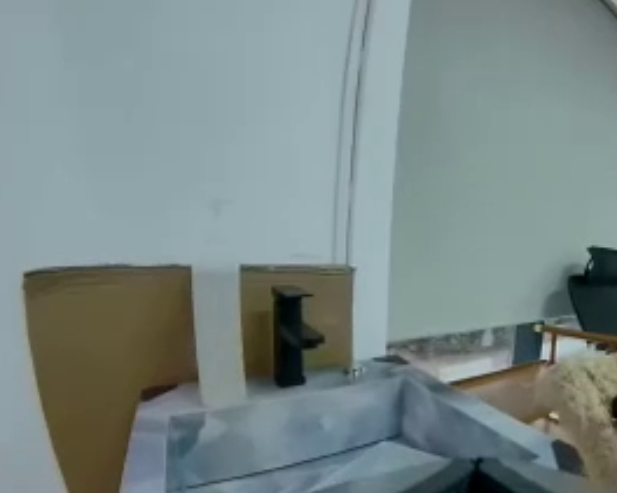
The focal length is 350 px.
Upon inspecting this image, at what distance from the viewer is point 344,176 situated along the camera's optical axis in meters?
0.781

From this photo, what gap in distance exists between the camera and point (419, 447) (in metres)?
0.576

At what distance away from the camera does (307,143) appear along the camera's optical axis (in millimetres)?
770

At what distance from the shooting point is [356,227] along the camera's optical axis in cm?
77.3

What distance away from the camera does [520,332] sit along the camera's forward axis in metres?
1.355

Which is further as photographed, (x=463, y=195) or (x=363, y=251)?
(x=463, y=195)

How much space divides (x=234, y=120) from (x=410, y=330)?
75.8cm

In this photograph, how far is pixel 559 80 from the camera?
4.101 ft

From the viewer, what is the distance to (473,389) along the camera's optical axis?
0.857 metres

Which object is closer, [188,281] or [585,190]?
[188,281]

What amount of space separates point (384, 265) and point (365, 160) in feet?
0.778

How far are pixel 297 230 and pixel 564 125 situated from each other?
133.3 centimetres

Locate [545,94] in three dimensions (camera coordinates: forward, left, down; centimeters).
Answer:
(122.4, -93.6, -69.7)

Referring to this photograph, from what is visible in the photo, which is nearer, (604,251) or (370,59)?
(370,59)

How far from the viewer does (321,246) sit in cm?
77.8

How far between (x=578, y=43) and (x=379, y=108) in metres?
1.411

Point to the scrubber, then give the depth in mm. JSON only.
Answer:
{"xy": [599, 400], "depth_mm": 119}

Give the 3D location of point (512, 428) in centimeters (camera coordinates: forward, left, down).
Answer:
(38.9, -26.5, 25.7)
